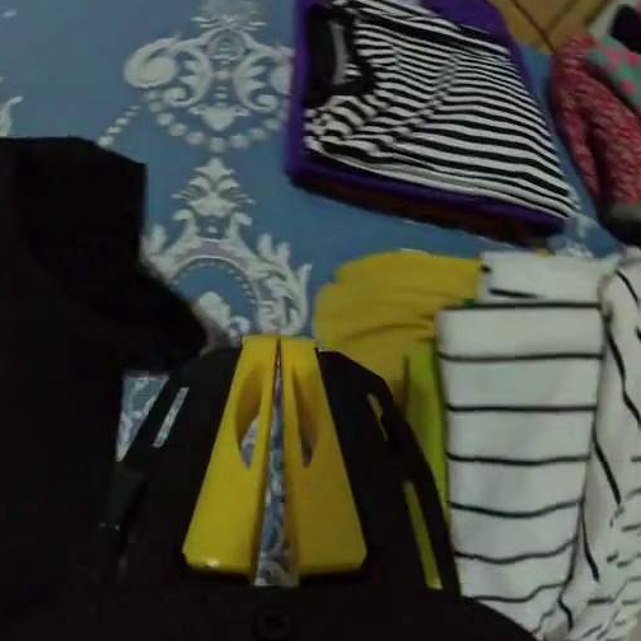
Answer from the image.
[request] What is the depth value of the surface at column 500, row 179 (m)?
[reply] 0.339 m
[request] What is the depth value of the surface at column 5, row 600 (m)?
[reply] 0.184 m
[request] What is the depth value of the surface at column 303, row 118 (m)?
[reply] 0.339 m
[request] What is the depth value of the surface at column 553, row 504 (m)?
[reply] 0.143 m
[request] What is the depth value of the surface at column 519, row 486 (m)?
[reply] 0.147 m
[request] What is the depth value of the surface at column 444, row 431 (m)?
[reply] 0.180 m
